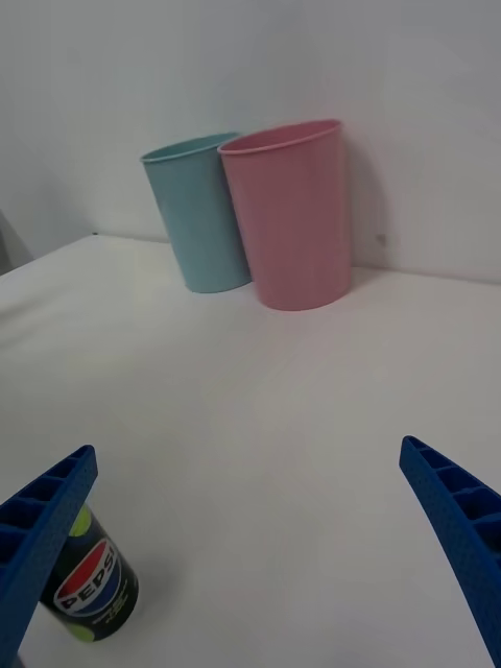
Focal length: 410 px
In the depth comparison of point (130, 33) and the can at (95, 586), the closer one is the can at (95, 586).
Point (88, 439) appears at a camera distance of 447 mm.
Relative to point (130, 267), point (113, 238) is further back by 226 mm.
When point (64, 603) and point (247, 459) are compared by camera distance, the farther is point (247, 459).
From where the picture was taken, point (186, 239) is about 645 mm away.
